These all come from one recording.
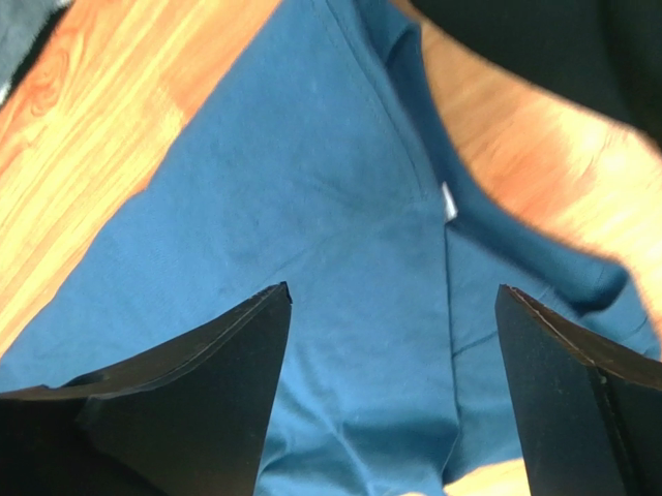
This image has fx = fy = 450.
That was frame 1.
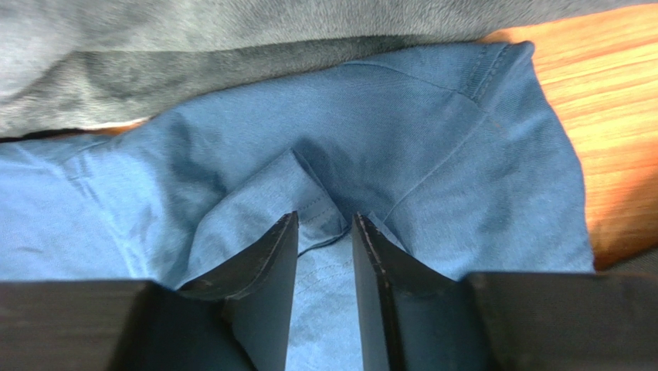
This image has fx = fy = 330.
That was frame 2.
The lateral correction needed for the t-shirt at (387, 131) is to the right.
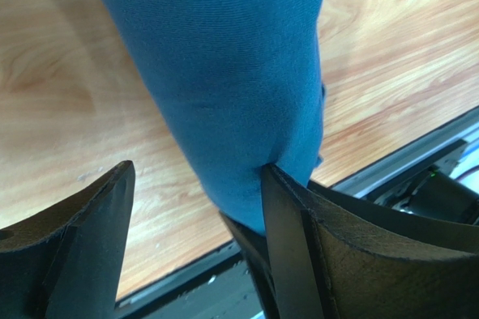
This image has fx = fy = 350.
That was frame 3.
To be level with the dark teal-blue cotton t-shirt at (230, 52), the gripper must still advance 0.9cm.
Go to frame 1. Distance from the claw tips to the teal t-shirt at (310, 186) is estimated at 8.9cm.
